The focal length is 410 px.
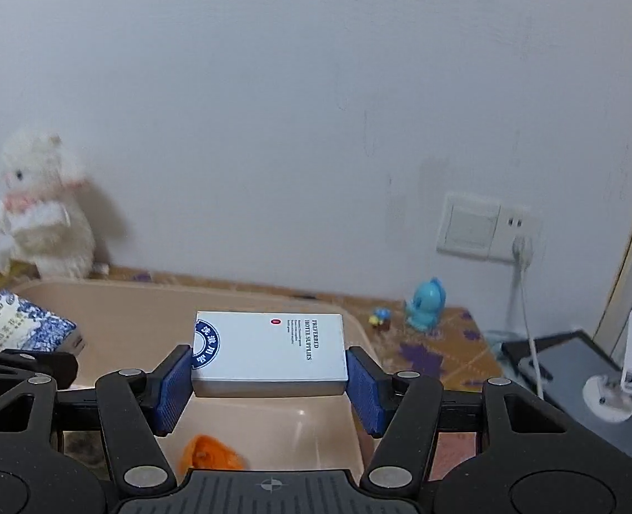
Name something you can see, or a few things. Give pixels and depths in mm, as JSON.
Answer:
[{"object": "white box", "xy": [273, 351], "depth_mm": 135}]

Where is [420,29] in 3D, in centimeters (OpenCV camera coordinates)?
(14.5, -29.8, 47.9)

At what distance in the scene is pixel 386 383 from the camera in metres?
0.11

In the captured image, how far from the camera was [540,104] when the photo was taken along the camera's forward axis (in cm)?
51.6

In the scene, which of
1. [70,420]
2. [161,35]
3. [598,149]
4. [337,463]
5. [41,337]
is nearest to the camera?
[70,420]

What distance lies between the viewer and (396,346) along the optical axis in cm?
50.8

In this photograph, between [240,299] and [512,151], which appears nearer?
[240,299]

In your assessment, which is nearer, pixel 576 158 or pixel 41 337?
pixel 41 337

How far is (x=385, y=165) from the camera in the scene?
1.810 ft

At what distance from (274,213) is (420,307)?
238mm

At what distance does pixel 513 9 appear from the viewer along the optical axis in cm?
46.1

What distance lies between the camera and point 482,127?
1.742ft

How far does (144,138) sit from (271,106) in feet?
0.60

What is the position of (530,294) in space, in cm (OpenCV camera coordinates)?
(36.5, 6.2, 63.4)

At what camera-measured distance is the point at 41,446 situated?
2.14 inches

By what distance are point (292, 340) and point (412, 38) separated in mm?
488

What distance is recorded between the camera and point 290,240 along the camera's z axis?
1.939 ft

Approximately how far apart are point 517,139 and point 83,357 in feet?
2.00
